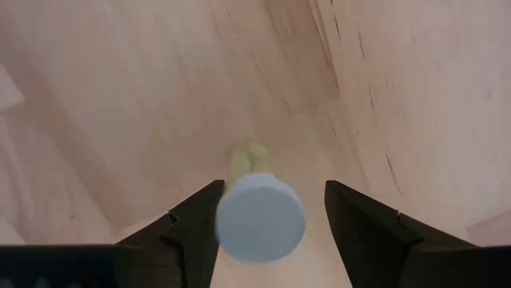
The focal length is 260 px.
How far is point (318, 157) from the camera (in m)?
0.14
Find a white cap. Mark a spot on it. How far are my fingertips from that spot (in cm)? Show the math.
Where the fingertips would meet: pixel (280, 188), depth ≈ 10.9 cm
White cap: pixel (259, 212), depth ≈ 7.2 cm
Forward = object depth - fingertip depth = 7.2 - 10.9 = -3.7 cm
Right of the fingertips ≈ -0.9 cm
Down from the fingertips ≈ 0.0 cm
Straight-line distance = √(forward² + right² + down²) = √((-3.7)² + (-0.9)² + 0.0²) = 3.8 cm
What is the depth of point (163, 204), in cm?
13.8
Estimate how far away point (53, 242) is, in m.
0.14
